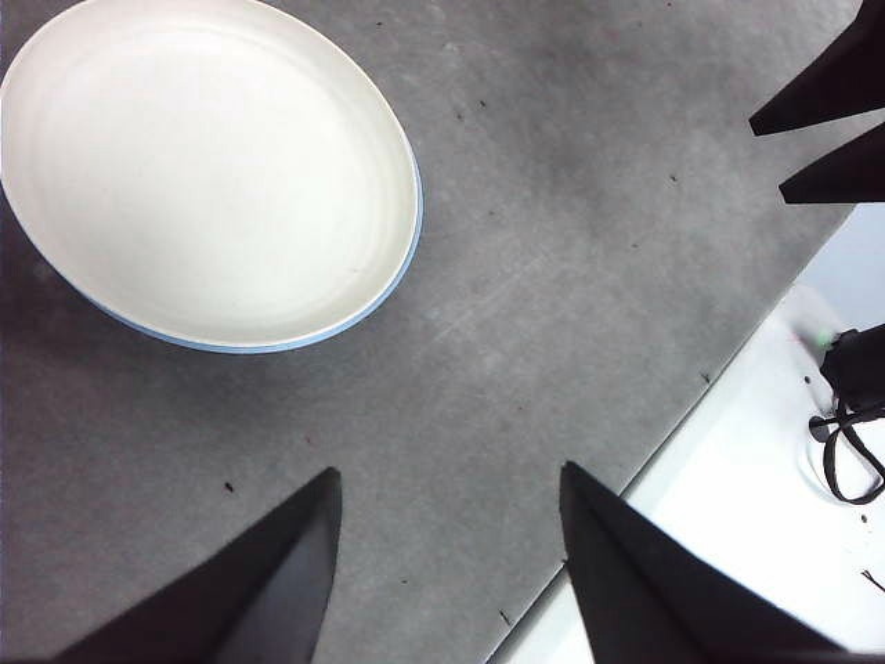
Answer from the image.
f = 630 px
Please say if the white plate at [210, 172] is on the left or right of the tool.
left
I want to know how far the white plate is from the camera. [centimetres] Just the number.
33.4
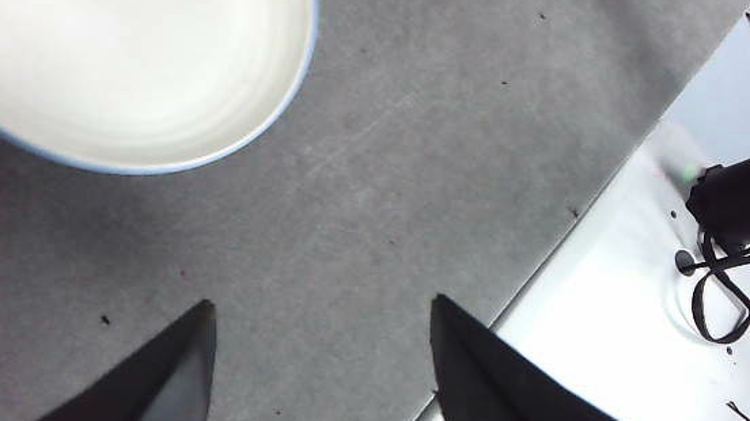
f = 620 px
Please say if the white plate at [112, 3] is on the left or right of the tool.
left
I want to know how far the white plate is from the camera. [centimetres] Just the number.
28.7
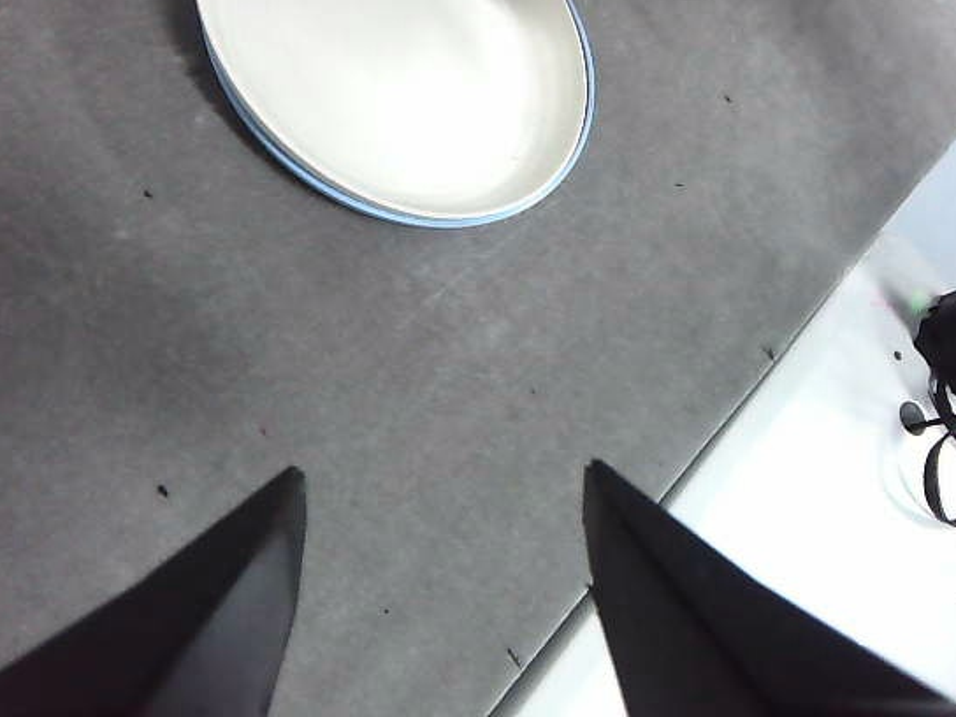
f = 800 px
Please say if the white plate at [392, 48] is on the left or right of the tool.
left
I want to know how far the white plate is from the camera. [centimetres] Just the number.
40.4
